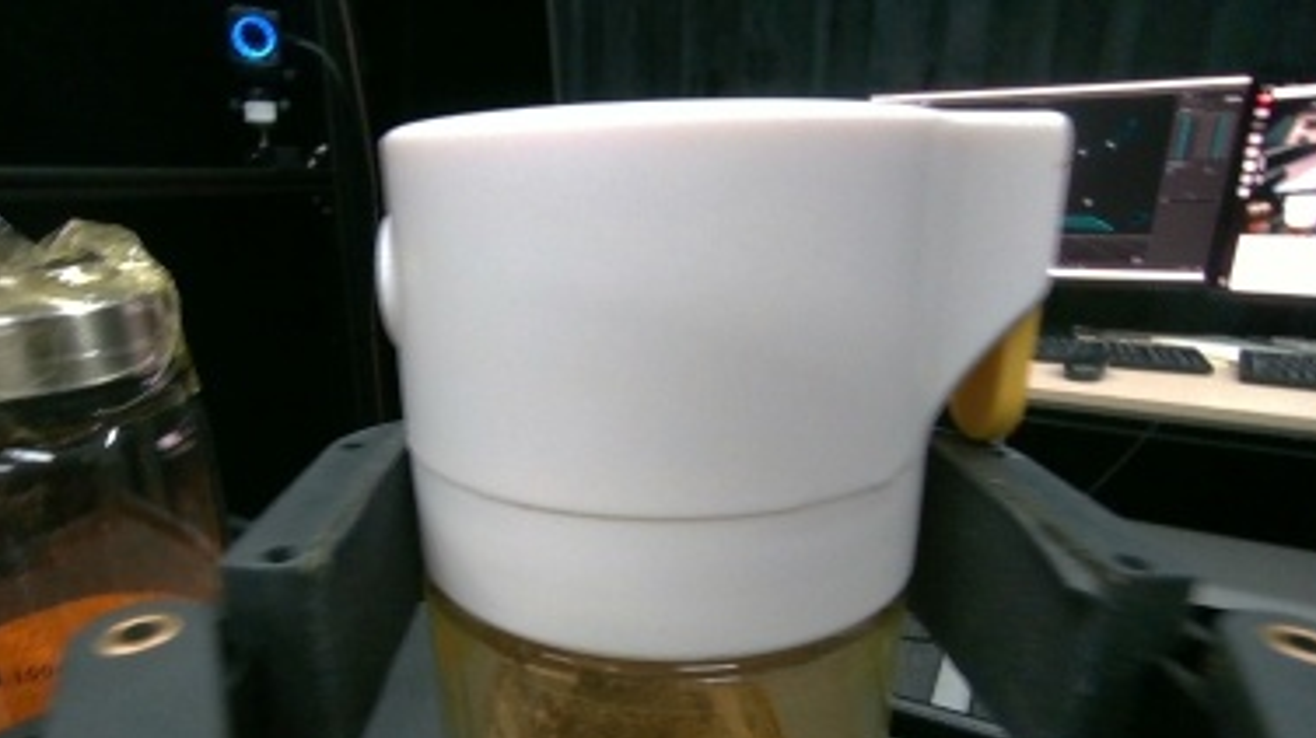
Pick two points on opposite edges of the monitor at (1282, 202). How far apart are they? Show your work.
True size ≈ 41.1 cm
Edges: (1282, 85), (1282, 295)
Size in the image = 295 − 85 = 210 px
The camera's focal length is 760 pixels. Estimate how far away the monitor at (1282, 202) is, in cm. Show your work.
Distance from the camera = focal length × true size / size in the image = 760 × 41.1 / 210 = 148.7 cm
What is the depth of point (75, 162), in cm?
88.0
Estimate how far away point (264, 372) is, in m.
1.167
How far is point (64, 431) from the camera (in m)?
0.125
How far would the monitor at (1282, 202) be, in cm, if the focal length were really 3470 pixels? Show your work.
Distance from the camera = focal length × true size / size in the image = 3470 × 41.1 / 210 = 679.1 cm
